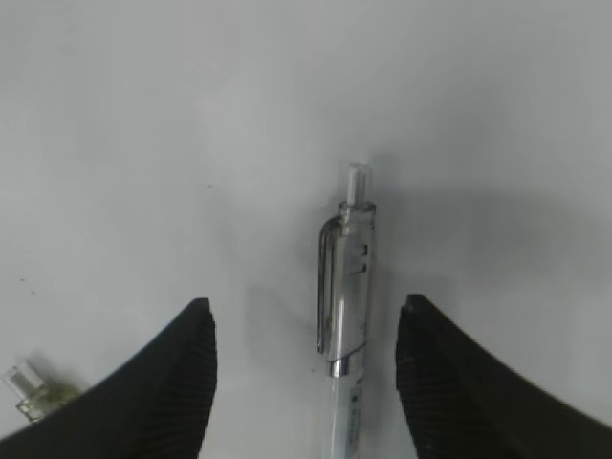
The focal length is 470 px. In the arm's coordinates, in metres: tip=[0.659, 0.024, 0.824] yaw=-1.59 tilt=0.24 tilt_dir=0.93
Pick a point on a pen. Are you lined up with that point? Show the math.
Pen: at (347, 234)
Where the gripper would land: (314, 278)
Offset right in the picture: about 0.010 m
Offset up in the picture: about 0.014 m
Picture right, in the arm's axes = (cos(yaw), sin(yaw)) = (cos(-1.59), sin(-1.59)) = (-0.019, -1.000)
Picture up, in the arm's axes = (-sin(yaw), cos(yaw)) = (1.000, -0.019)
Move = offset right * picture right + offset up * picture up = 0.010 * (-0.019, -1.000) + 0.014 * (1.000, -0.019) = (0.014, -0.010) m
Target = tip + move = (0.659, 0.024) + (0.014, -0.010) = (0.673, 0.014) m
Distance to move = sqrt(0.014^2 + (-0.010)^2) = 0.017 m
Lined up (within 0.02 m)? 0.017 < 0.02, so yes
